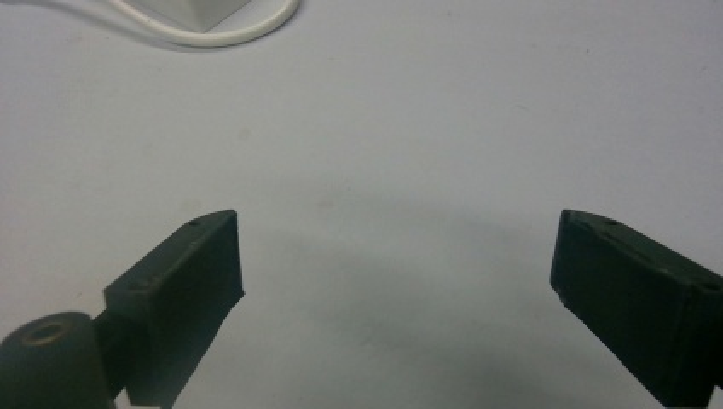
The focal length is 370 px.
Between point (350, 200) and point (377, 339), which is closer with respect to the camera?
point (377, 339)

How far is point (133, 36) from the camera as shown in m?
0.231

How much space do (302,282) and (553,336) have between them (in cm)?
8.8

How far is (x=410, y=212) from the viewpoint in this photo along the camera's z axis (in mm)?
149

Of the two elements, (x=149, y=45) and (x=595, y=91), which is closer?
(x=595, y=91)

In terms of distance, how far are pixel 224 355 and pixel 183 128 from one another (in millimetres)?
114

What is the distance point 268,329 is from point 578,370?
0.335 feet

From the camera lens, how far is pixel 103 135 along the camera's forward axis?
0.187m

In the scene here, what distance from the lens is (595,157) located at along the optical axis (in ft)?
0.507

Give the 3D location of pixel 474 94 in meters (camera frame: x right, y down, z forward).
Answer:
(0.055, -0.053, 0.178)

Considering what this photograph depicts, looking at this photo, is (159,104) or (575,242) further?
(159,104)

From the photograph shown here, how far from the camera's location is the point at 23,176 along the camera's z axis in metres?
0.178

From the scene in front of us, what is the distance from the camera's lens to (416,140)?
16.7cm

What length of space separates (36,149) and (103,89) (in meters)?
0.046

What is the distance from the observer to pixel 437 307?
0.129m

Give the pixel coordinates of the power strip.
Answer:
(205, 7)

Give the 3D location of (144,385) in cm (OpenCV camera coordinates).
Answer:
(-3.6, 3.0, 6.1)

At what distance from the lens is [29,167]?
7.12 inches
